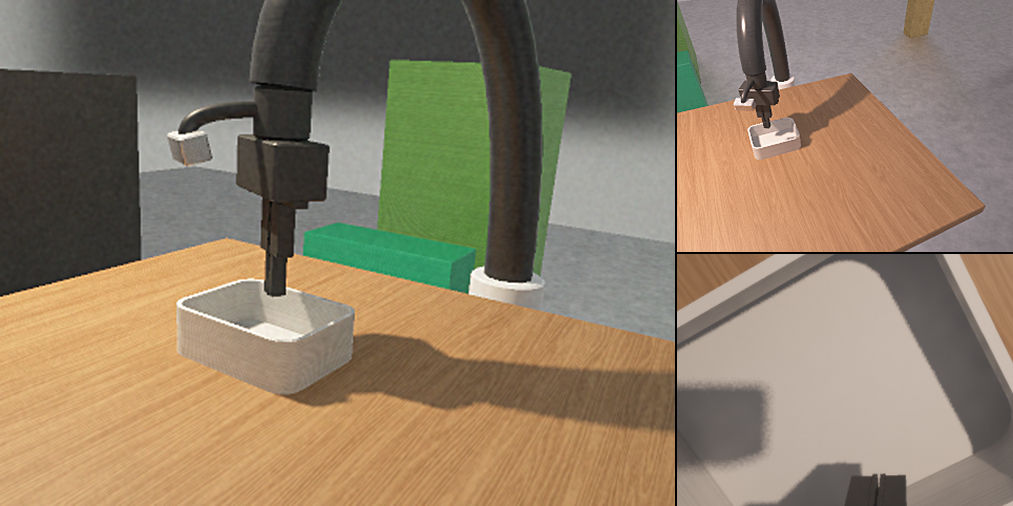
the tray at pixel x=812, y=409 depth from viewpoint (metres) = 0.179
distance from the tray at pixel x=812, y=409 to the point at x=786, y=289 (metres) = 0.050
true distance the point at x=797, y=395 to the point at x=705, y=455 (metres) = 0.050
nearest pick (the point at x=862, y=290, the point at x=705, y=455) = point at x=862, y=290
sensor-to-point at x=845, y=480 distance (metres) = 0.186
